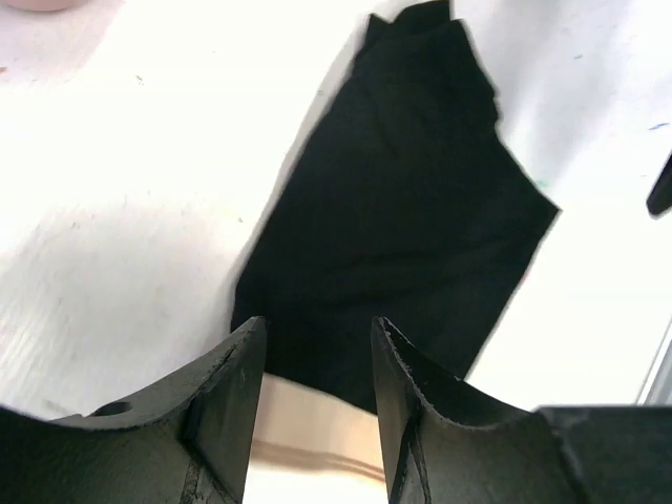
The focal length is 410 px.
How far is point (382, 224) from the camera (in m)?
0.23
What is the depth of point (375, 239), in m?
0.23
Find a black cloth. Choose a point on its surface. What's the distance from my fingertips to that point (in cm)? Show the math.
Where the fingertips would meet: pixel (320, 323), depth ≈ 14.8 cm
Black cloth: pixel (406, 219), depth ≈ 24.1 cm
Ahead = object depth - fingertip depth = 24.1 - 14.8 = 9.3 cm
Right of the fingertips ≈ 4.6 cm
Down from the fingertips ≈ -4.5 cm
Straight-line distance = sqrt(ahead^2 + right^2 + down^2) = sqrt(9.3^2 + 4.6^2 + (-4.5)^2) = 11.3 cm
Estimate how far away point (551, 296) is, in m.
0.31
